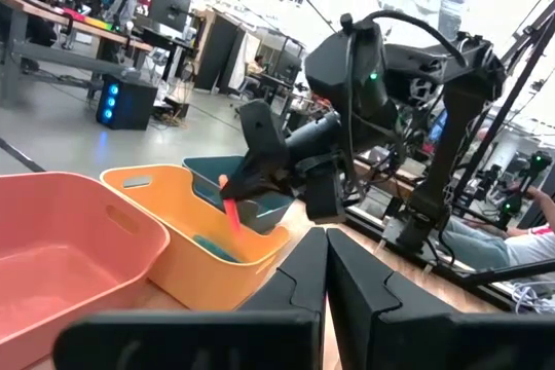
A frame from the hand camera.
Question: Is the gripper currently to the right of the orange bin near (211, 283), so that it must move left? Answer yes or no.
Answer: yes

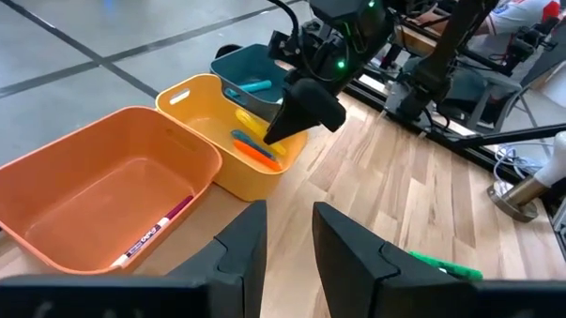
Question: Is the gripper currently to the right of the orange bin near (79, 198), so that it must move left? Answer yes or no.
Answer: yes

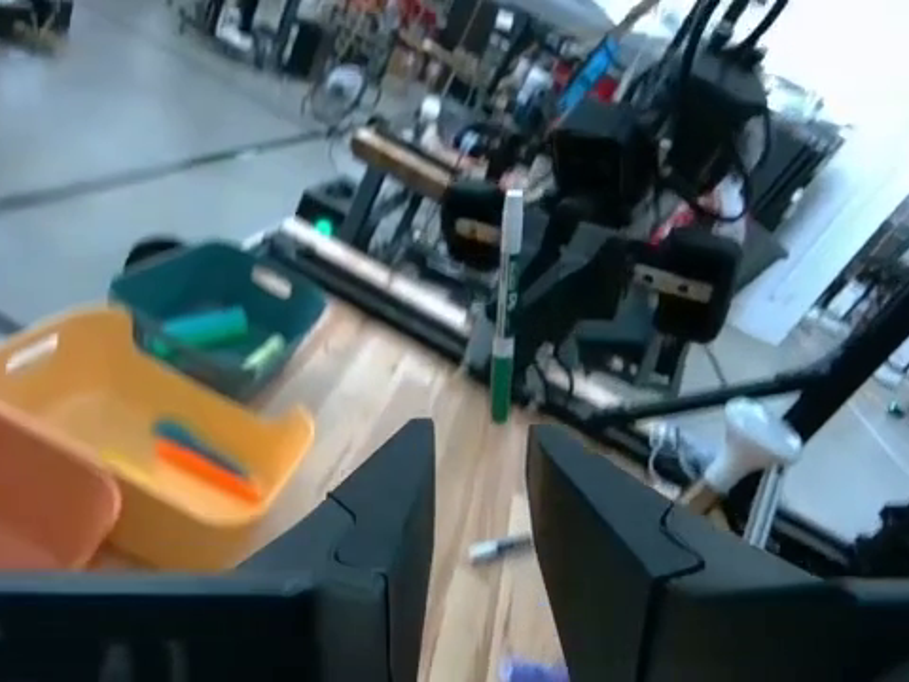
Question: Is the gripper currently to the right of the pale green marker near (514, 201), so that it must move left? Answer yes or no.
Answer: no

